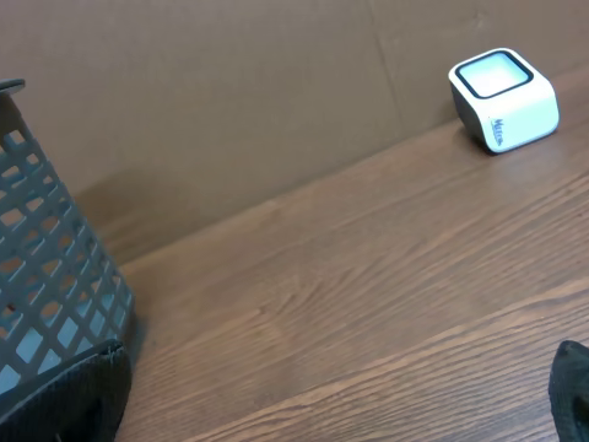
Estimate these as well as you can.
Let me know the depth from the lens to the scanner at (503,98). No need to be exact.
43cm from the camera.

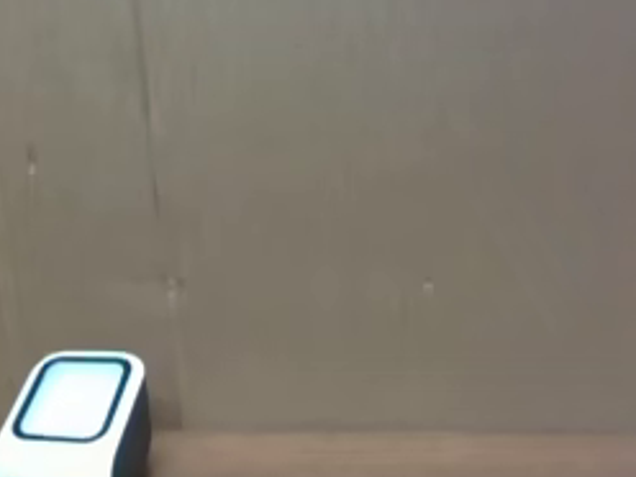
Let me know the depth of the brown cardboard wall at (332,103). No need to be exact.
61cm from the camera.

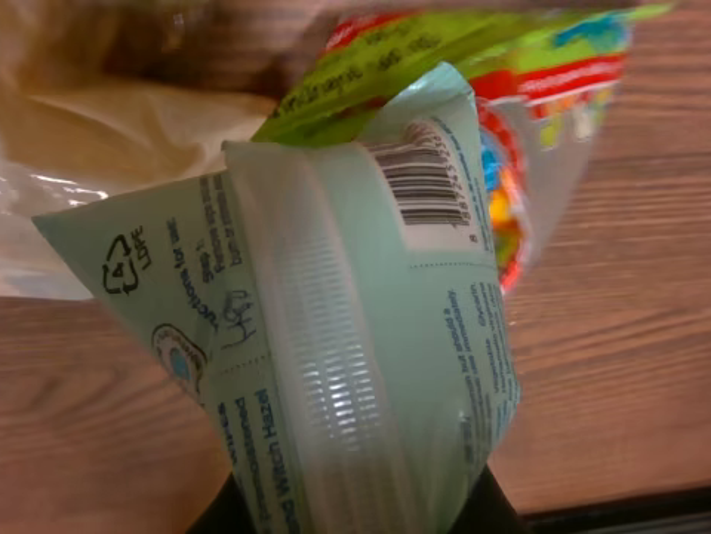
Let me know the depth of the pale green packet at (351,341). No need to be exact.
7cm from the camera.

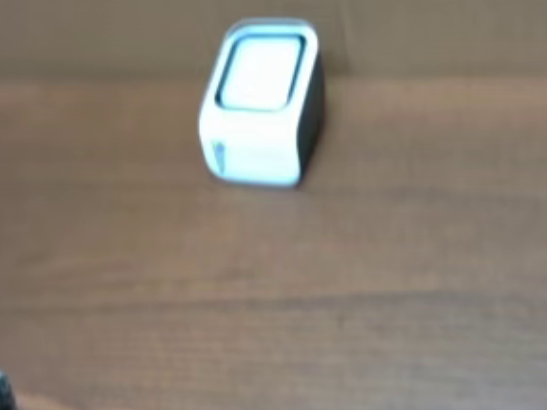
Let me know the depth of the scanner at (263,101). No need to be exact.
51cm from the camera.

